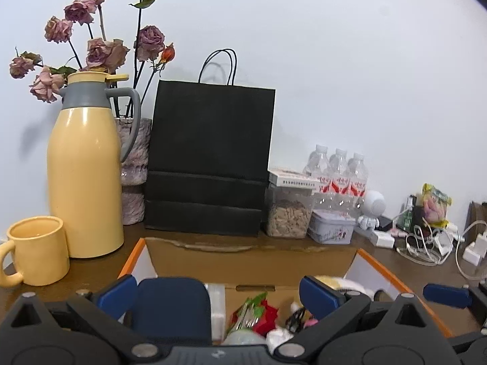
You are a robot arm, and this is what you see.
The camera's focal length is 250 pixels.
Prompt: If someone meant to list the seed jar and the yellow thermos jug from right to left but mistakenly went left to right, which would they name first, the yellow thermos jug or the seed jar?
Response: The yellow thermos jug

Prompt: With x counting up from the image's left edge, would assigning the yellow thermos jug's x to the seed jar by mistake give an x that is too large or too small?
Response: Too small

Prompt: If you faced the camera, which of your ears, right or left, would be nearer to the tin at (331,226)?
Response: Left

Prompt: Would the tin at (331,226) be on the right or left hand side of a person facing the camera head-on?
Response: Left

